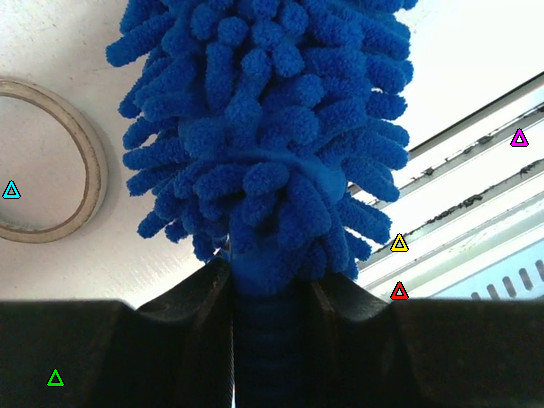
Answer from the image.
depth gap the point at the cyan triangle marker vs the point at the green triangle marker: 17 centimetres
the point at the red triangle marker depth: 22 centimetres
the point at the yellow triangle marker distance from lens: 21 centimetres
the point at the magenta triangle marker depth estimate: 19 centimetres
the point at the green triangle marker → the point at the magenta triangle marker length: 23 centimetres
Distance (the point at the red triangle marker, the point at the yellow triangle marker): 3 centimetres
